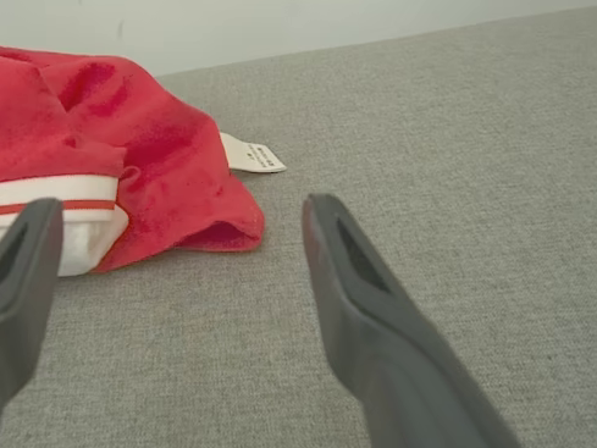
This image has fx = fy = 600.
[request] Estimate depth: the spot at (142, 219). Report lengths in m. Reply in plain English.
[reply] In this image, the depth of the spot at (142, 219) is roughly 0.26 meters.
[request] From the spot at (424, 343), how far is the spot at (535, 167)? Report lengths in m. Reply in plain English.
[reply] As the crow flies, the spot at (424, 343) to the spot at (535, 167) is 0.24 meters.
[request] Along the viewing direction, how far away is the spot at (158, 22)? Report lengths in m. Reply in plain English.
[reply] In camera coordinates, the spot at (158, 22) has a depth of 0.60 meters.
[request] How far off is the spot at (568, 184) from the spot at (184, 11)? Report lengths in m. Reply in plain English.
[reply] Straight-line distance, the spot at (184, 11) to the spot at (568, 184): 0.44 meters.
